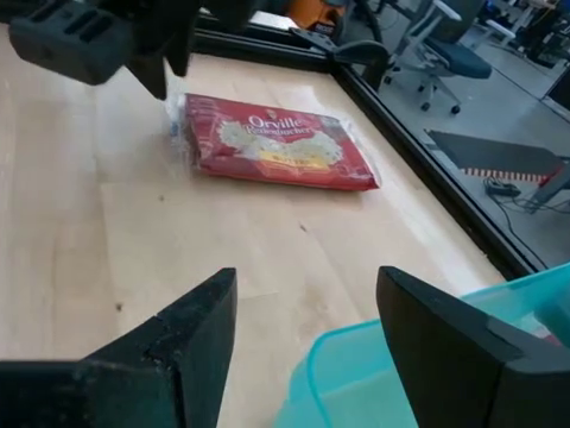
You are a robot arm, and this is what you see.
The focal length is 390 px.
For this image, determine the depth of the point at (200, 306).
3.0 inches.
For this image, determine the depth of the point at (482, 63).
119.5 inches.
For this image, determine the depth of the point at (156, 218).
9.2 inches.
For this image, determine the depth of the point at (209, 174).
10.8 inches.
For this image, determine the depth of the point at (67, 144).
9.8 inches.
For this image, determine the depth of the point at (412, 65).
125.0 inches.
